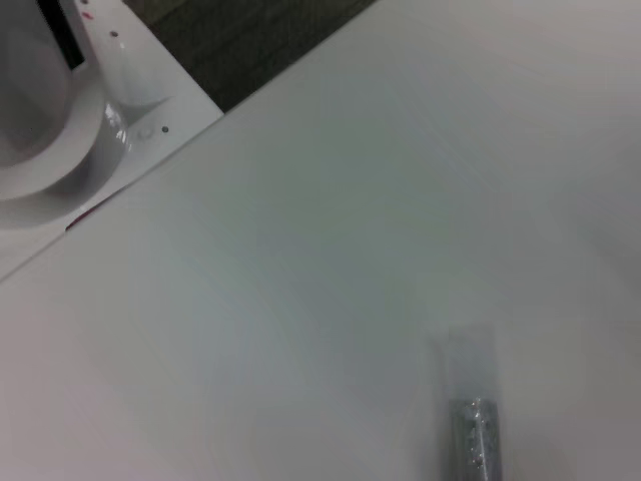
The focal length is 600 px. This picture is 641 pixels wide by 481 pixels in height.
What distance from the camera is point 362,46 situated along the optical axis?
221 mm

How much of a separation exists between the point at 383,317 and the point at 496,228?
5.1cm

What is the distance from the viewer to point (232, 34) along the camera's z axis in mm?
1075

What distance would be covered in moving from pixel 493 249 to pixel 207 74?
3.055ft

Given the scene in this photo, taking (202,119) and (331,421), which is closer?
(331,421)

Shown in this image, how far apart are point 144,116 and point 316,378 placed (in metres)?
0.693

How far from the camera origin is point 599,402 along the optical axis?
0.660ft

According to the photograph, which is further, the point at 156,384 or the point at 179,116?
the point at 179,116

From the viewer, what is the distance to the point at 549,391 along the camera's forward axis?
0.199 metres

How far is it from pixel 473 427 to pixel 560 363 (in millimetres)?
37

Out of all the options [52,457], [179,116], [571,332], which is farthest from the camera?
[179,116]

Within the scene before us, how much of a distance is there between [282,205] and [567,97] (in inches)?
4.53

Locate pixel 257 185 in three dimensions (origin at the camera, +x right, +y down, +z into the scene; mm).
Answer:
(-23, -19, 202)

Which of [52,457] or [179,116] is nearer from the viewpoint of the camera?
[52,457]

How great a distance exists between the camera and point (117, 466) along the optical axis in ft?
0.578

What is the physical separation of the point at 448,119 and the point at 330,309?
0.267 feet

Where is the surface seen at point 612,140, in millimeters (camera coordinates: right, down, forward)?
(105, -37, 226)

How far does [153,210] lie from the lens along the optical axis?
0.196 metres

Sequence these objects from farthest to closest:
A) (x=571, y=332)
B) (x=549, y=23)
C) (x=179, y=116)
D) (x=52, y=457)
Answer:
(x=179, y=116), (x=549, y=23), (x=571, y=332), (x=52, y=457)

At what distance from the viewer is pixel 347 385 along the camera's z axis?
19.1 cm

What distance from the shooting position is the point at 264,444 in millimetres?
183

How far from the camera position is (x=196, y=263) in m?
0.193

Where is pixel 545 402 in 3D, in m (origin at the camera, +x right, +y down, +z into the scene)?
(0.071, 0.052, 0.198)
